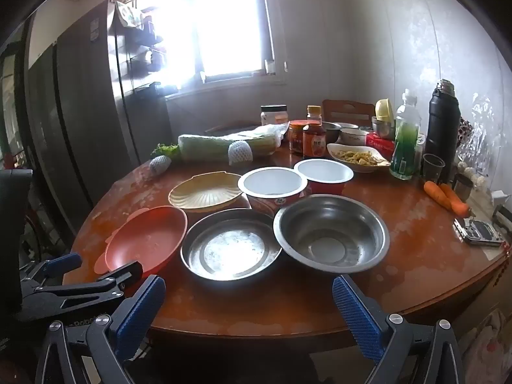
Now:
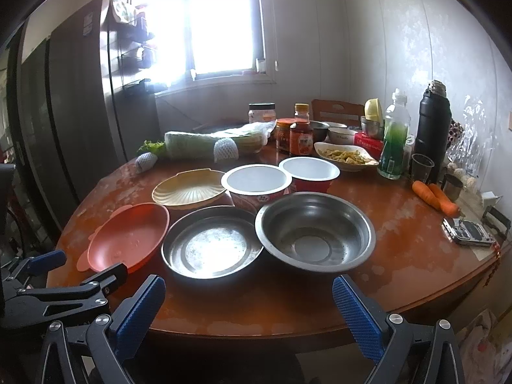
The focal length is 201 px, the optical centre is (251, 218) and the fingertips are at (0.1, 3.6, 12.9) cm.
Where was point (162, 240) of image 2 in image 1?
[181, 243]
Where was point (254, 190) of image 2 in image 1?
[271, 192]
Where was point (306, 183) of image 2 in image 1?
[321, 185]
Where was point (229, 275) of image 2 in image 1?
[248, 277]
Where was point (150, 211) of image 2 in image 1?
[168, 214]
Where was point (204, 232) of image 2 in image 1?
[222, 235]
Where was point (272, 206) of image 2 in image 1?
[289, 208]
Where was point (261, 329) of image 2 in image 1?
[281, 329]
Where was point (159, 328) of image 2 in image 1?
[179, 329]
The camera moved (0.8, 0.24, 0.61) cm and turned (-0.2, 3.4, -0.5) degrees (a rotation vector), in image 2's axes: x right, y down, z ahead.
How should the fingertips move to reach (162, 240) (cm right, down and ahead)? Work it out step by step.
Match in image 1: (181, 243)
Lens distortion: small
Corrected for the turn = (181, 243) rotated by (0.2, -3.4, 0.5) degrees = (167, 242)
Disparity in x = 167 - 162 = 5 px, too small to triangulate
Depth ≈ 24.1 cm
Right of the camera ≈ -11.5 cm
Down from the camera ≈ 2.9 cm
From the fingertips = (right, down, depth) - fingertips = (-11.5, 2.9, 24.1) - (0.1, 3.6, 12.9) = (-11.6, -0.7, 11.2) cm
Is that point where the fingertips would close? no
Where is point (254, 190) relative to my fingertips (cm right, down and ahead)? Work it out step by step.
Match in image 1: (271, 192)
Lens distortion: small
Corrected for the turn = (271, 192) rotated by (0.2, -3.4, 0.5) degrees = (259, 192)
Disparity in x = 259 - 254 = 5 px, too small to triangulate
Depth ≈ 35.7 cm
Right of the camera = (x - centre x) * depth / focal length = (254 - 251) * 35.7 / 201 = 0.5 cm
Down from the camera = (y - centre y) * depth / focal length = (190 - 218) * 35.7 / 201 = -5.0 cm
From the fingertips = (right, down, depth) - fingertips = (0.5, -5.0, 35.7) - (0.1, 3.6, 12.9) = (0.4, -8.6, 22.8) cm
Is that point where the fingertips would close? no
